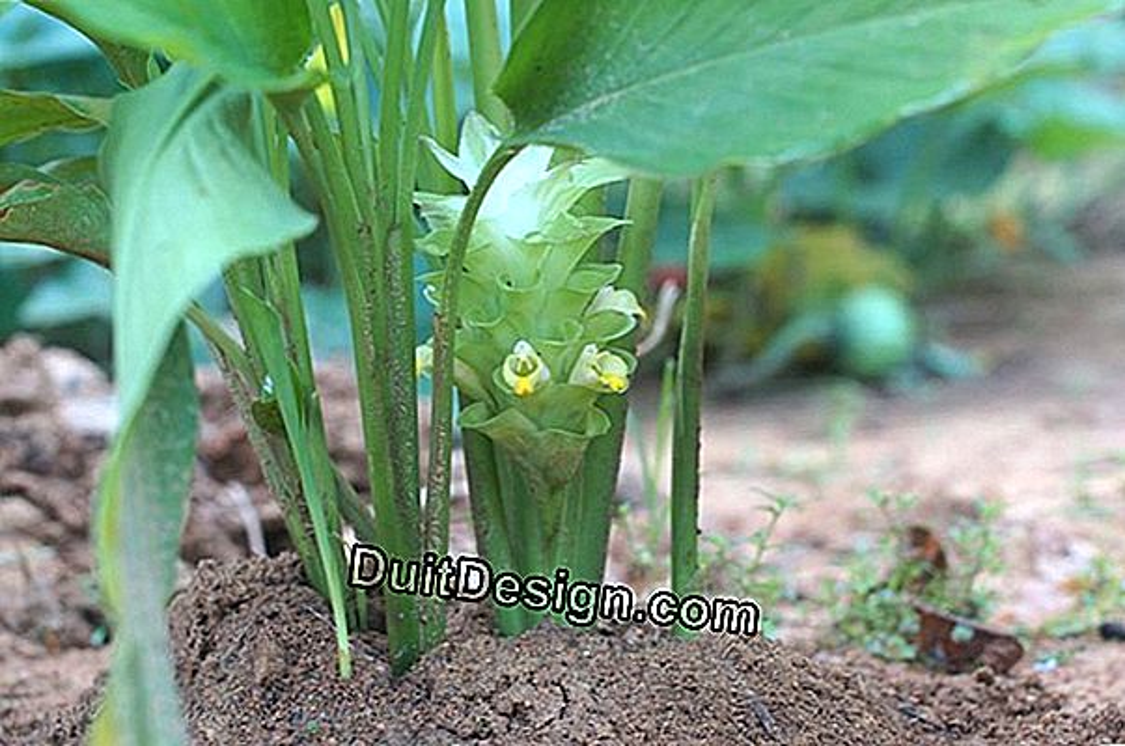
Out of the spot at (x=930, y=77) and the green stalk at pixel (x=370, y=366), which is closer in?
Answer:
the spot at (x=930, y=77)
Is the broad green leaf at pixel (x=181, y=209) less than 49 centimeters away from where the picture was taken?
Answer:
nope
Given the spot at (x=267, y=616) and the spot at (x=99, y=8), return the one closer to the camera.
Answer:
the spot at (x=99, y=8)
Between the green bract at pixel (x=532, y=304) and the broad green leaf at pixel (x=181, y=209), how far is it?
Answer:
23.1 centimeters
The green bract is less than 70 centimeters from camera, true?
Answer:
nope
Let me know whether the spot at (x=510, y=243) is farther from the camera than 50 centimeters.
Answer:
yep
